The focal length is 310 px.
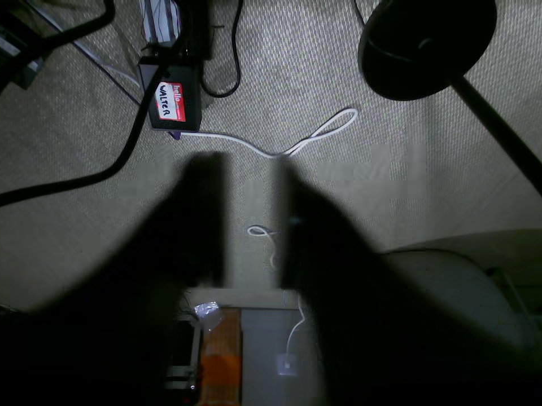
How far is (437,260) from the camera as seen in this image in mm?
1098

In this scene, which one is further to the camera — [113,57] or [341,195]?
[341,195]

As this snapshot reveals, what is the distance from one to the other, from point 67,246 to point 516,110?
50.69 inches

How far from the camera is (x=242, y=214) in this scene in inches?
35.70

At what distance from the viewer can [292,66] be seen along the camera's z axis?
0.608 meters

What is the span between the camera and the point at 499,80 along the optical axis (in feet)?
2.164

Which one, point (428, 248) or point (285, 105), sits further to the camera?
point (428, 248)

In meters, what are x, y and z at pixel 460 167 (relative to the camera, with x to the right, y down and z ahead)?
(0.482, -0.090, 0.831)

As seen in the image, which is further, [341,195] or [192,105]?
[341,195]

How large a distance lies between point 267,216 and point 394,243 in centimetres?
45.1

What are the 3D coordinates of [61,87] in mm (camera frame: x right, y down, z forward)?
(-436, -242, 608)

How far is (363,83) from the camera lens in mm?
647

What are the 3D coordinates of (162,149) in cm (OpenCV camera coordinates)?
(-26.0, -12.9, 72.5)

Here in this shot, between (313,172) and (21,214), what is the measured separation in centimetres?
85.3

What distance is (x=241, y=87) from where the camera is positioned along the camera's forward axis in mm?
631

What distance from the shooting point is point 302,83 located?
635 millimetres

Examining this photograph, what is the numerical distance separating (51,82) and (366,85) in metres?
0.649

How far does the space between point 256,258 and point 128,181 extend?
496mm

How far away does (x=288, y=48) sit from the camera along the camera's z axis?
1.912 ft

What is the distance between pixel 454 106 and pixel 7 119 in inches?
39.09

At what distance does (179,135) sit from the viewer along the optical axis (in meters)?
0.700
